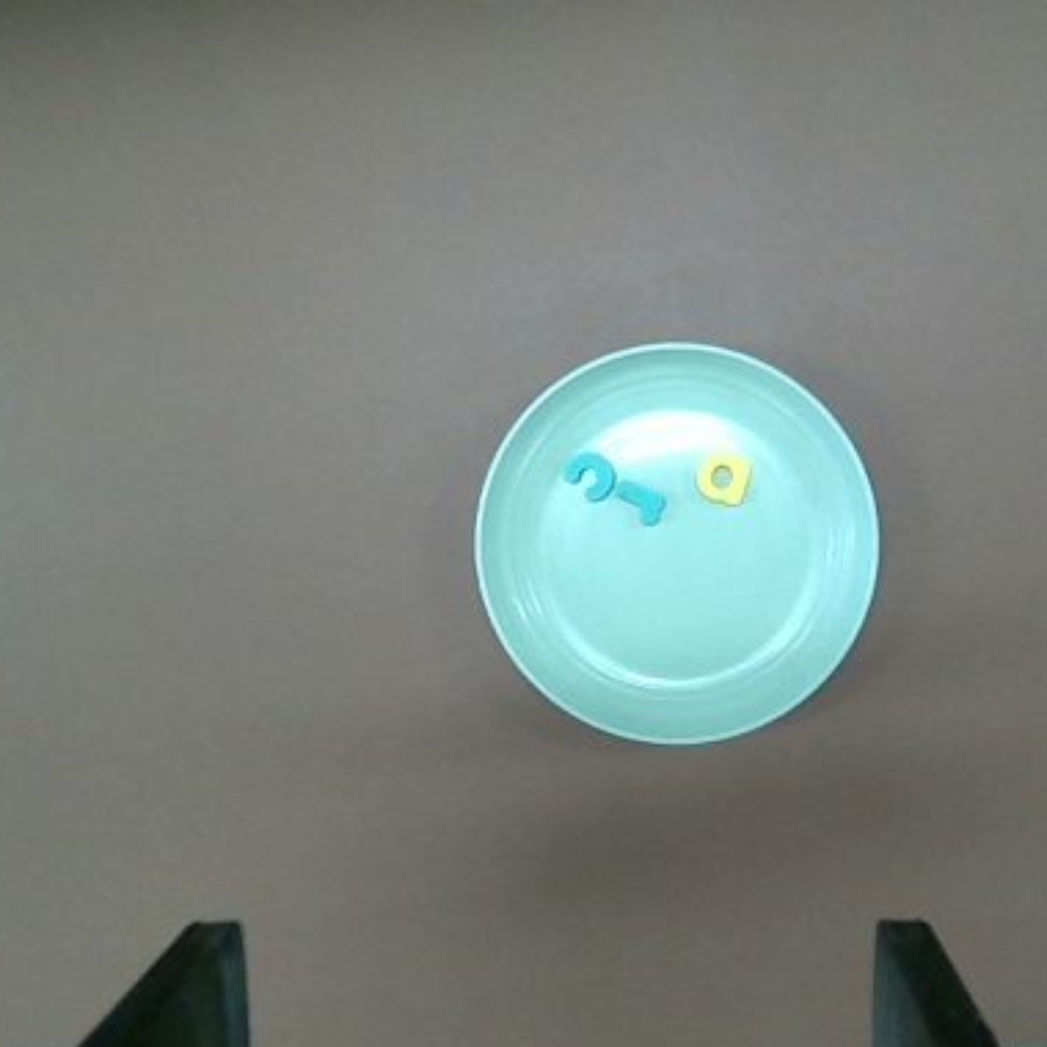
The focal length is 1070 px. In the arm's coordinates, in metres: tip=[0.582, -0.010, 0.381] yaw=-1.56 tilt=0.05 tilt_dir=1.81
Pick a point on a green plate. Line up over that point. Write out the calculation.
Green plate: pixel (673, 585)
Where the gripper would land: (648, 589)
Offset right in the picture ≈ 0.013 m
Offset up in the picture ≈ 0.002 m
Picture right, in the arm's axes = (cos(yaw), sin(yaw)) = (cos(-1.56), sin(-1.56)) = (0.011, -1.000)
Picture up, in the arm's axes = (-sin(yaw), cos(yaw)) = (1.000, 0.011)
Move = offset right × picture right + offset up × picture up = 0.013 × (0.011, -1.000) + 0.002 × (1.000, 0.011) = (0.002, -0.013) m
Target = tip + move = (0.582, -0.010) + (0.002, -0.013) = (0.584, -0.023) m
Length of the move = √(0.002² + (-0.013)²) = 0.013 m
Lined up before moving (within 0.02 m)? 0.013 < 0.02, so yes
